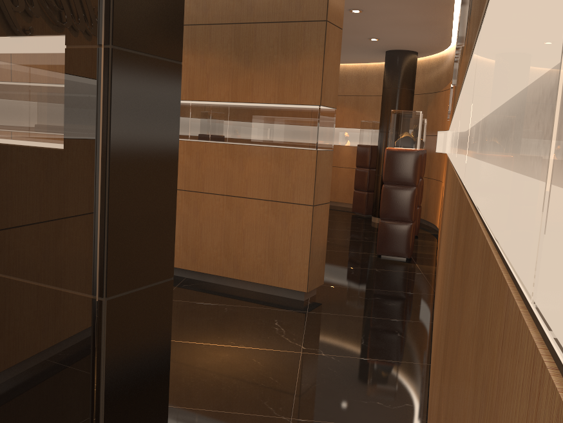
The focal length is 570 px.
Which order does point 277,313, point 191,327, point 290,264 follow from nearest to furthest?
point 191,327, point 277,313, point 290,264

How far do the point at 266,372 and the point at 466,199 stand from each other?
9.35 feet

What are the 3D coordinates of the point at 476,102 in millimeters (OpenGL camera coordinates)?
(444, 249, -1297)

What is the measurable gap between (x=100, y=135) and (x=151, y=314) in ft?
2.46

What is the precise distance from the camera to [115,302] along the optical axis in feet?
6.86

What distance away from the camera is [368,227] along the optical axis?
10.6 m

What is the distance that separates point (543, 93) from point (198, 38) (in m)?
5.65

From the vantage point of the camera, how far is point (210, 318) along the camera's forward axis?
481 centimetres

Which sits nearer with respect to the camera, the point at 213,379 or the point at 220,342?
the point at 213,379

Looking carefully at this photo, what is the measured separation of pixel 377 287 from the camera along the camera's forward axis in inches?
244

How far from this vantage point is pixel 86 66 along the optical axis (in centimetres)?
185

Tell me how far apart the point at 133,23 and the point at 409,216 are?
6.10m

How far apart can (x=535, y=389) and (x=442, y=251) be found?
3588 mm

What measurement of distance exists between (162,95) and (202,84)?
12.0 feet

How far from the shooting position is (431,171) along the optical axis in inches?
436

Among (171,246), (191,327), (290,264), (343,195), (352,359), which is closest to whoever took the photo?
(171,246)

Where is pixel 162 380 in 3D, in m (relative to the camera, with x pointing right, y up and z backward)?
(-0.50, -0.71, -2.40)

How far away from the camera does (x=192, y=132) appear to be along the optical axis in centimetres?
584

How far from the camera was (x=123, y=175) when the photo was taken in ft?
6.73

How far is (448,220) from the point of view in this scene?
2729 millimetres

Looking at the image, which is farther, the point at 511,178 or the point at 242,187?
the point at 242,187

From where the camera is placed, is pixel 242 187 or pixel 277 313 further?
pixel 242 187

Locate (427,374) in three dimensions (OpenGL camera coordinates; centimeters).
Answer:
(100, -112, -390)
